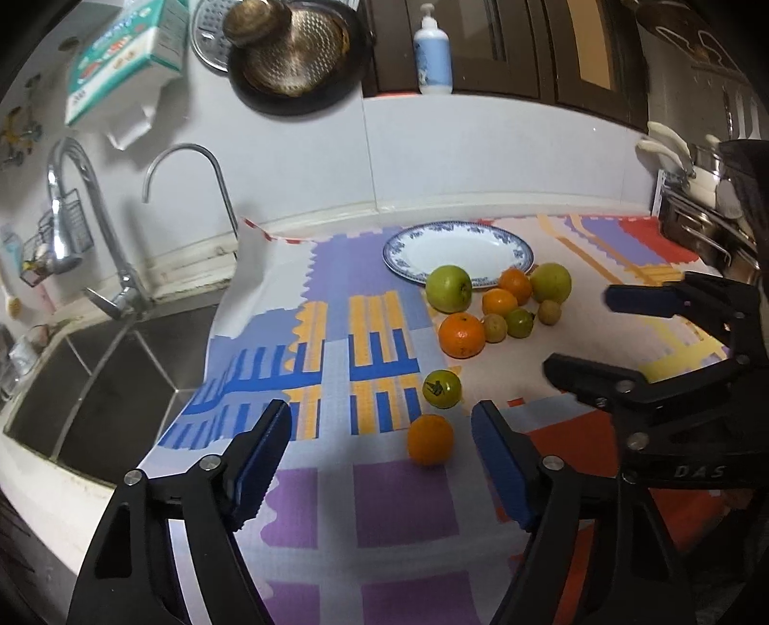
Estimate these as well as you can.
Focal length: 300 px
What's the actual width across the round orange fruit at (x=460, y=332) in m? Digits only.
0.041
